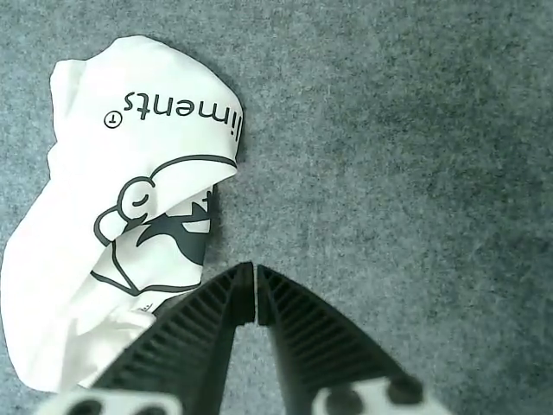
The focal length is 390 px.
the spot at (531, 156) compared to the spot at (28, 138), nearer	the spot at (531, 156)
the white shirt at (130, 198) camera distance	22.9 cm
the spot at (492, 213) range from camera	25.2 cm
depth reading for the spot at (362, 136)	26.0 cm
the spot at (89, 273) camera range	22.9 cm
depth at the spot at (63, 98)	26.2 cm
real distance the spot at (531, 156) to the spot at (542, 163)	0.8 cm
